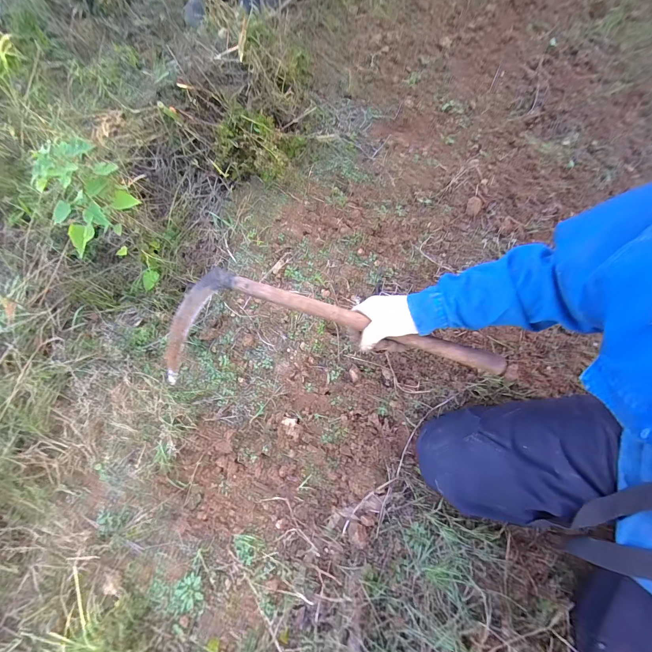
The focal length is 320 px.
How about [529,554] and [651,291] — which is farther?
[529,554]

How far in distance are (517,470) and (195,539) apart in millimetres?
555

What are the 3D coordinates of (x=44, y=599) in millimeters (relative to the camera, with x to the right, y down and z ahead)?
(-501, 487, 561)

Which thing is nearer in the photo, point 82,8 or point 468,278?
point 468,278

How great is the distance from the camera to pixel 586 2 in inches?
38.08

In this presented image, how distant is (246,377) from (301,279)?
24.9cm

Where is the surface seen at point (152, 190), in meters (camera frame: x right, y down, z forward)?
(-0.480, -0.375, 0.874)

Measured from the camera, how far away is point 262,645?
0.488 meters

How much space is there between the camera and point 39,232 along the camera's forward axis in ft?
2.671

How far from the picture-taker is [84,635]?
49.6 centimetres

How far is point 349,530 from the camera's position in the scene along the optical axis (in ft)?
1.833

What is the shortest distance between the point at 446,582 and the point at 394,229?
69.5 centimetres

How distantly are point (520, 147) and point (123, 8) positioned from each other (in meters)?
1.708

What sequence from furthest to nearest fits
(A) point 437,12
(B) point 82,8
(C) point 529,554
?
(B) point 82,8
(A) point 437,12
(C) point 529,554

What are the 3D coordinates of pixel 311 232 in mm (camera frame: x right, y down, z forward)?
(-36, -228, 768)

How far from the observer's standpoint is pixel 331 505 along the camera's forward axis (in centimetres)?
56.7

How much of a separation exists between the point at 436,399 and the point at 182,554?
54.3 centimetres

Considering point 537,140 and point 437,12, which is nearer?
point 537,140

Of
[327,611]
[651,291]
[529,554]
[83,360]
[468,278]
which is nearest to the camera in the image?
[651,291]

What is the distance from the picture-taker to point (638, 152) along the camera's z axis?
90.2 cm

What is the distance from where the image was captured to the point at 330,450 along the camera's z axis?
1.917ft

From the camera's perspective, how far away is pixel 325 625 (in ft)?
1.649

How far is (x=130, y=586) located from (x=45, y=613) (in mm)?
150
